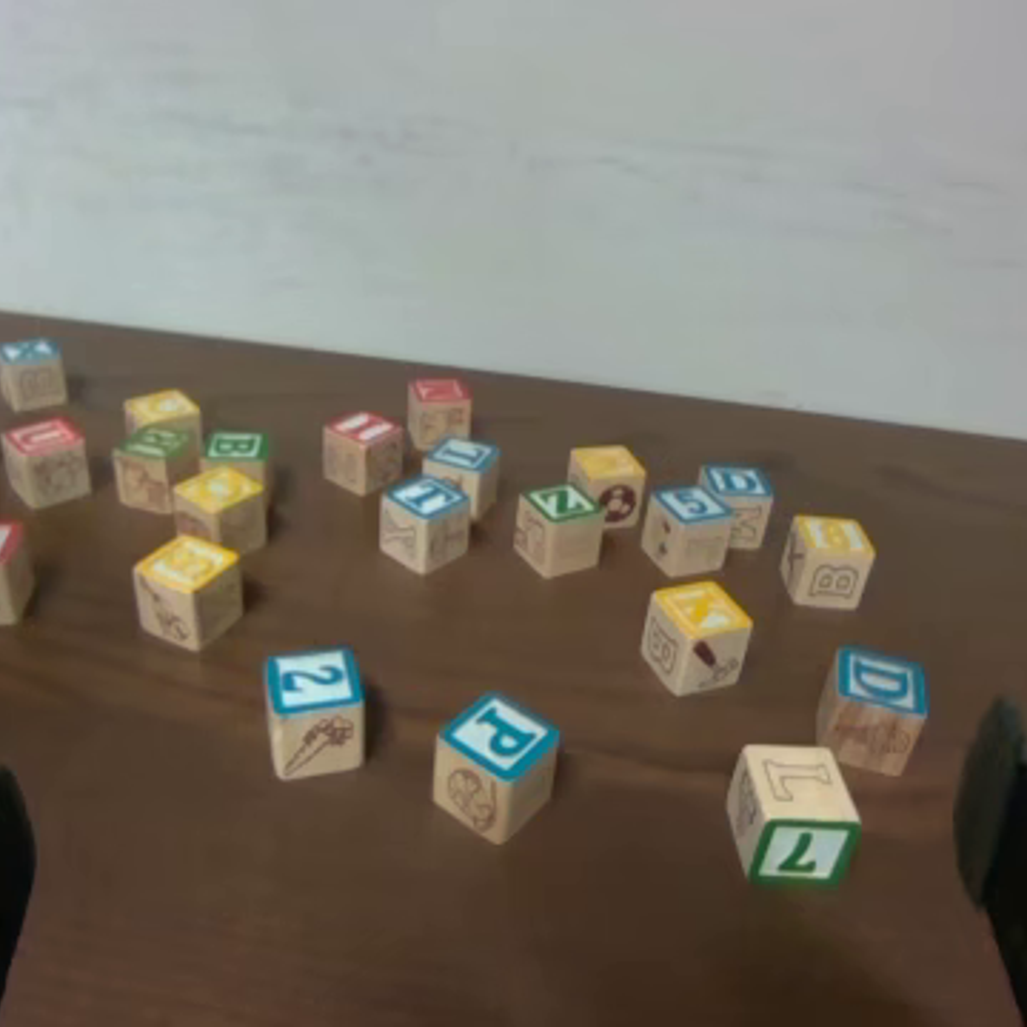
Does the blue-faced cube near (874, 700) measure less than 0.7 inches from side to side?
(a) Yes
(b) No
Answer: (b) No
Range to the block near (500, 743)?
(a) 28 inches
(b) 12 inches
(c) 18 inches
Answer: (b) 12 inches
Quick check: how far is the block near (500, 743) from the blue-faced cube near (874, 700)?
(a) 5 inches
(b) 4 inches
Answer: (a) 5 inches
